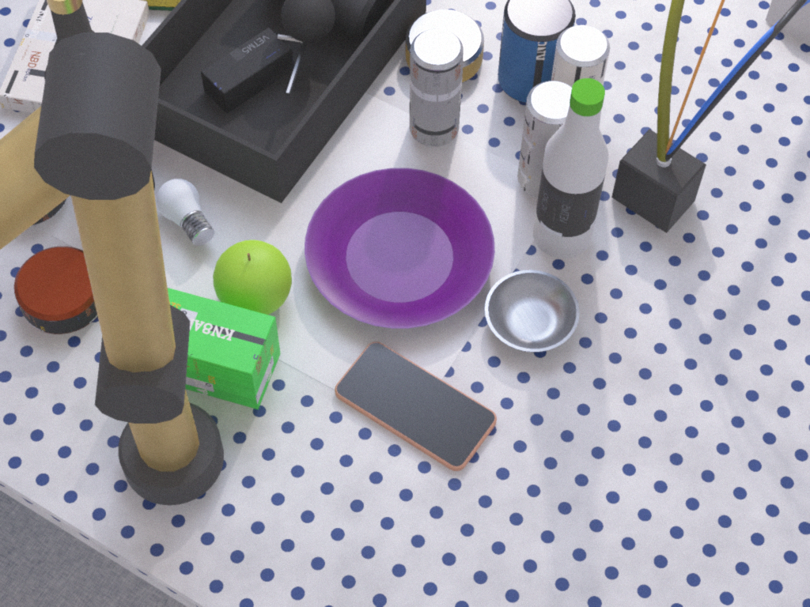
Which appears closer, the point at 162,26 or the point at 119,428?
the point at 119,428

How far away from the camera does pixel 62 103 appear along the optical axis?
34.79 inches

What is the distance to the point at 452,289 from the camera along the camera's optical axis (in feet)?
4.762

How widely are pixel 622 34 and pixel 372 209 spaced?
36.5 centimetres

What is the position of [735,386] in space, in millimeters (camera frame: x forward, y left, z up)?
(1411, -318, -79)

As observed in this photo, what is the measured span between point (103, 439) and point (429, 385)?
1.021 ft

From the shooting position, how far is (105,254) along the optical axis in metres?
1.008

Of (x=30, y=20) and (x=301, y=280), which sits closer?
(x=301, y=280)

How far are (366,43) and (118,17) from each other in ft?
0.952

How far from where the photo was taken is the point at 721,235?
1.498m

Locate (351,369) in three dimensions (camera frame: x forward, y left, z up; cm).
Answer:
(140.7, 5.1, -6.3)

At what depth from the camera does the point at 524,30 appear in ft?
4.890

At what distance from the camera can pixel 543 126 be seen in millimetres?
1412

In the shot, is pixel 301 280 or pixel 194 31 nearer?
pixel 301 280

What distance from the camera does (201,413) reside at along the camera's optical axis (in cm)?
135.4

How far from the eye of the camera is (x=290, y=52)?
61.87 inches

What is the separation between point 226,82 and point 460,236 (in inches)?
11.85
